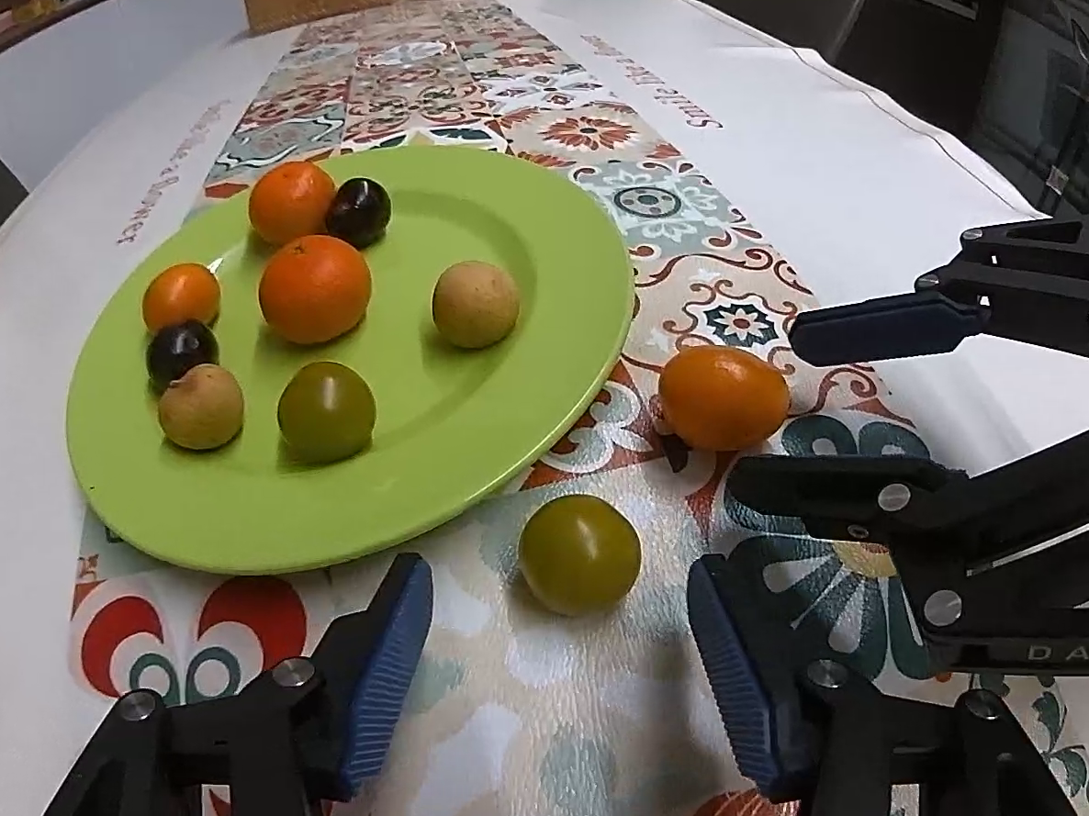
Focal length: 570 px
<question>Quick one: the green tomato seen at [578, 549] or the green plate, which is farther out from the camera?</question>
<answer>The green plate</answer>
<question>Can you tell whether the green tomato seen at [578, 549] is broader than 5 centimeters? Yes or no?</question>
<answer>No</answer>
